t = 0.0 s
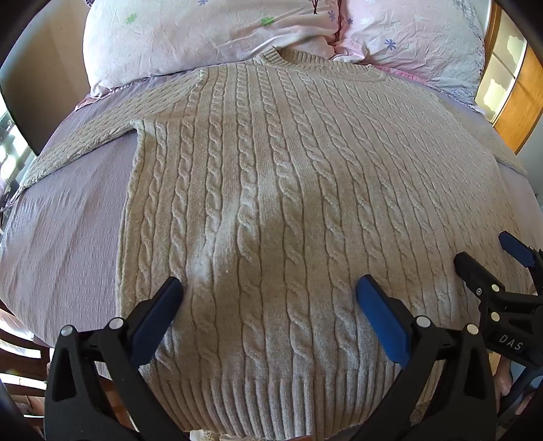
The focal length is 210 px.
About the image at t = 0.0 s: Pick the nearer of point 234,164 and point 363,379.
Point 363,379
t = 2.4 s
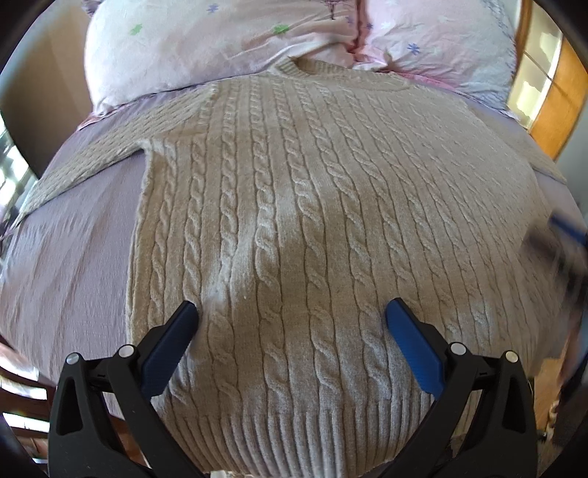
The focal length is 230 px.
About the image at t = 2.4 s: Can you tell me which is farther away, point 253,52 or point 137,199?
Point 253,52
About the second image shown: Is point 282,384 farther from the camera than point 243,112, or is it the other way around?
Point 243,112
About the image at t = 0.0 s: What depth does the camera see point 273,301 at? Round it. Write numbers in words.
Eleven centimetres
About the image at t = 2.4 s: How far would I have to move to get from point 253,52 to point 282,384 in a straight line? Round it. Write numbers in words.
Forty-one centimetres
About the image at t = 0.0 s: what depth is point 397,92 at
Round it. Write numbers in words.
Twenty-four centimetres
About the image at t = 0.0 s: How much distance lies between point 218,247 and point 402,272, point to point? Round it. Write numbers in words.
Twelve centimetres
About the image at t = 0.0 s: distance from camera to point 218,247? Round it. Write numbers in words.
Twelve centimetres
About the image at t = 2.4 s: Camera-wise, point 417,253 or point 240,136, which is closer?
Point 417,253
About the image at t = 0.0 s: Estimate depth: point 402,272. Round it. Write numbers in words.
Eleven centimetres
